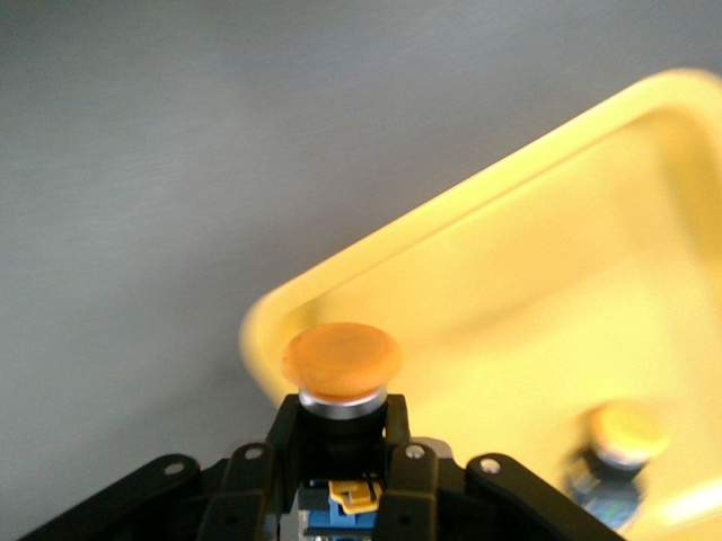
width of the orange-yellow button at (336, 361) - 0.037 meters.
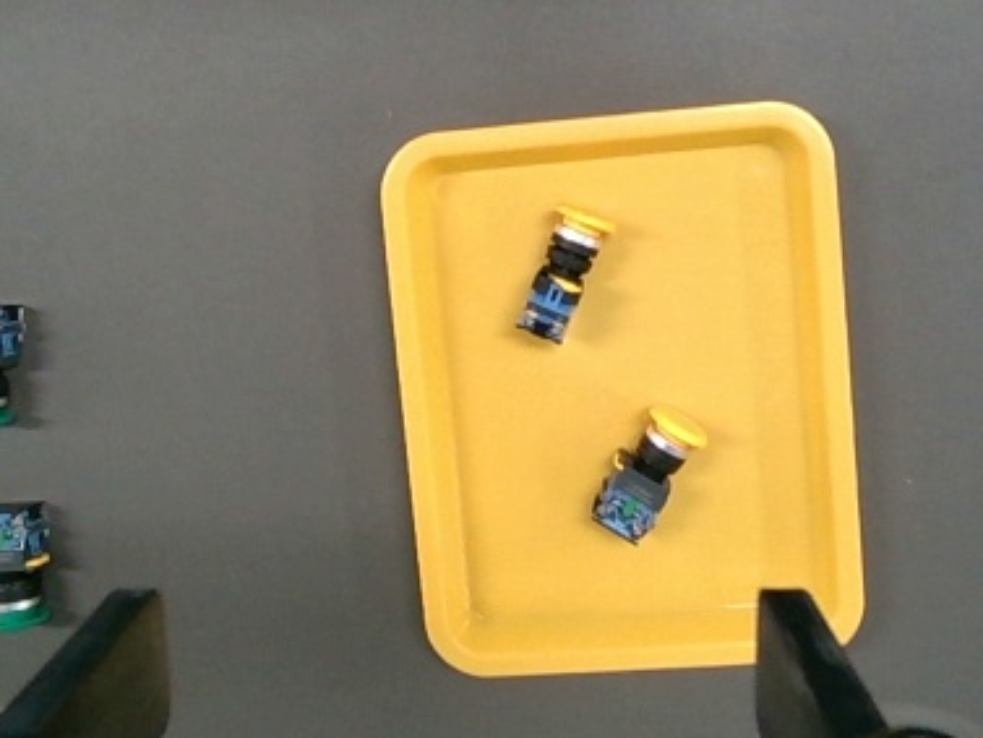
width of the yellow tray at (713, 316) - 0.264 meters.
